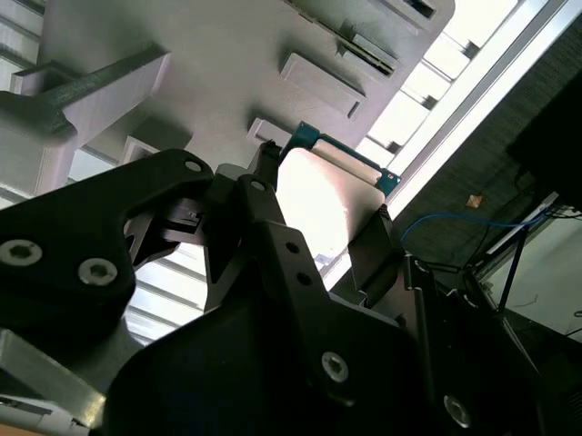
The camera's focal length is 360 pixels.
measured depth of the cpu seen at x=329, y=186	0.144m
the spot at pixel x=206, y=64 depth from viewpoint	0.234m
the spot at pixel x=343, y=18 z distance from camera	0.218m
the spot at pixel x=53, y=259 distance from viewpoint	0.063m
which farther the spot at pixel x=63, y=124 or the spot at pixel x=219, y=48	the spot at pixel x=219, y=48
